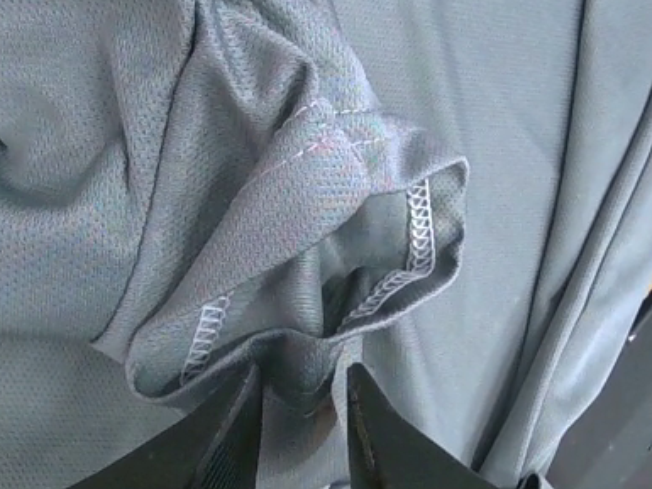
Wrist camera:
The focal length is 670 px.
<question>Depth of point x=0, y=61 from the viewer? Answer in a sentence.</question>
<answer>From the lens, point x=0, y=61 is about 129 mm away.</answer>
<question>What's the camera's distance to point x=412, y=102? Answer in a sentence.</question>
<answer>From the lens, point x=412, y=102 is about 200 mm away.</answer>
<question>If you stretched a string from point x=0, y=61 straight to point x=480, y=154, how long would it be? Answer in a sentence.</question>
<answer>distance from point x=0, y=61 to point x=480, y=154 is roughly 145 mm</answer>
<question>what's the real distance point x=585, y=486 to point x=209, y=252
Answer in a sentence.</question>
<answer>Measured point to point, point x=585, y=486 and point x=209, y=252 are 244 mm apart.</answer>
